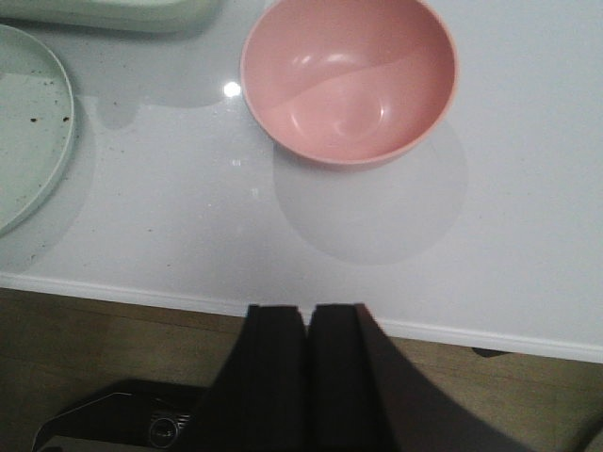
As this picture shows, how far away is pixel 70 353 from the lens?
108.1 centimetres

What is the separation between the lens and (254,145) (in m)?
0.34

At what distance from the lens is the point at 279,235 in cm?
32.3

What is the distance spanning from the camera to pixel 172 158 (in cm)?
34.4

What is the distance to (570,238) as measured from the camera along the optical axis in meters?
0.31

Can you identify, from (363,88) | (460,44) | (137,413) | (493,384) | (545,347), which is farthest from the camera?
(493,384)

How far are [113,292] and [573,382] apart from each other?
3.460 feet

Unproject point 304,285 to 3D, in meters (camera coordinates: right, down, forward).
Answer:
(0.004, 0.048, 0.312)

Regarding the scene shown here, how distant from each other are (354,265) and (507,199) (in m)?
0.12

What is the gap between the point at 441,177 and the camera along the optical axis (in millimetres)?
328

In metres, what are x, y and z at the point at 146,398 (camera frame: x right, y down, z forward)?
(-0.311, 0.376, 0.957)

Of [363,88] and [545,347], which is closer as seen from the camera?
[545,347]

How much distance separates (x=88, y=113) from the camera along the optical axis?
35.6 cm

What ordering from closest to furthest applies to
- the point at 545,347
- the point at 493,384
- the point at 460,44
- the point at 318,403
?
the point at 318,403, the point at 545,347, the point at 460,44, the point at 493,384

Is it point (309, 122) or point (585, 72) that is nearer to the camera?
point (309, 122)

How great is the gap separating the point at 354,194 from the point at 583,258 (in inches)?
6.09

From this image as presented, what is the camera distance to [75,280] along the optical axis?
12.58 inches

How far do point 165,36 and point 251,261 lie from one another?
0.651ft

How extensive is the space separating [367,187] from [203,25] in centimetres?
18.9

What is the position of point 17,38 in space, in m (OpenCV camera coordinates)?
(-0.216, -0.136, 0.358)

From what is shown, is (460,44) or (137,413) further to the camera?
(137,413)

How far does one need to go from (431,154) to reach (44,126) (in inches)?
11.27

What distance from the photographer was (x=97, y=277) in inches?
12.58
